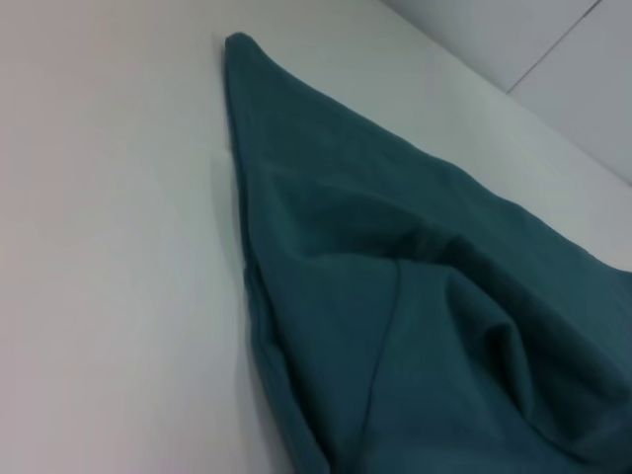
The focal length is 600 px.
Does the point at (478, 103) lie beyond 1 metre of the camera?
No.
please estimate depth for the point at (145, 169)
0.281 metres.
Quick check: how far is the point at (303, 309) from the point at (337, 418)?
0.051 metres.
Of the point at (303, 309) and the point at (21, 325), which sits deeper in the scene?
The point at (303, 309).
